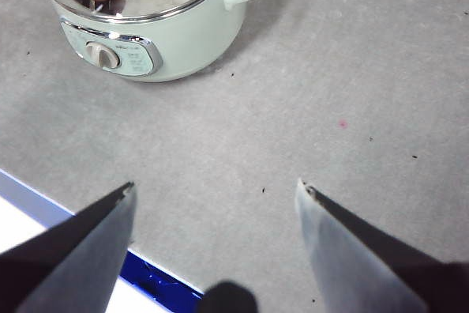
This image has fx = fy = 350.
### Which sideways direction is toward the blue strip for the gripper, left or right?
left

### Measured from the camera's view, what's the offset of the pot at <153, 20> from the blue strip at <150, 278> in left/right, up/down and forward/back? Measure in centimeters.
right by 0.7, up by 27.4, back by 1.8

